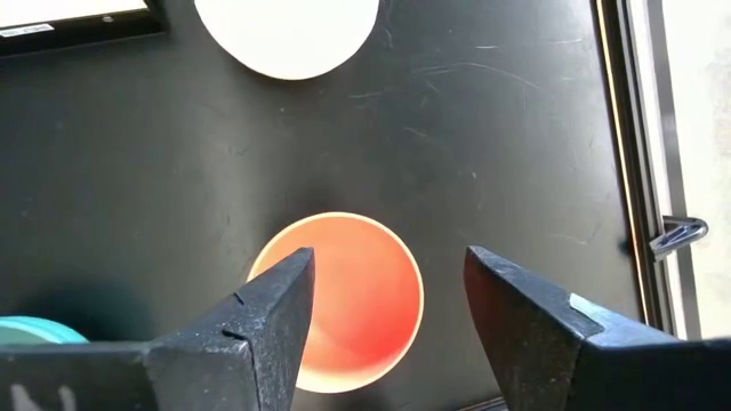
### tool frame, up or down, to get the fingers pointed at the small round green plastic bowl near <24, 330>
Down.

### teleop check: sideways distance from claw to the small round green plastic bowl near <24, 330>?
Left 27.0 centimetres.

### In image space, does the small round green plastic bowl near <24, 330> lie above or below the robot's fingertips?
Below.

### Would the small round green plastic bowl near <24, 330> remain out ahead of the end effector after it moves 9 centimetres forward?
Yes.

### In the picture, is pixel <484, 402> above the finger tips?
No.

